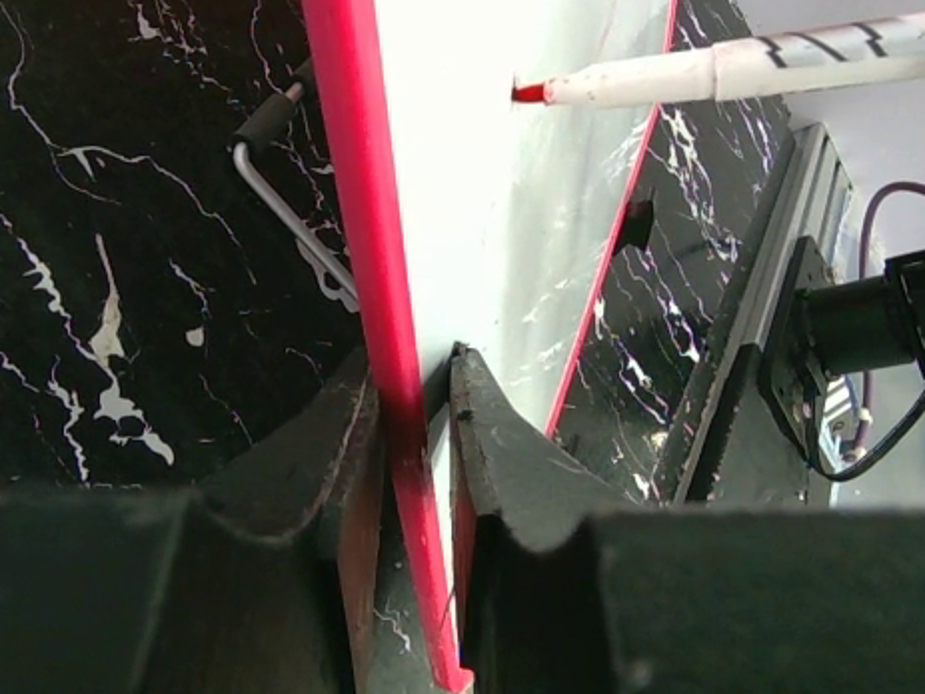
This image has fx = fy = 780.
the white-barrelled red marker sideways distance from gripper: 6.1 centimeters right
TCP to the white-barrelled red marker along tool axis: 2.6 centimeters
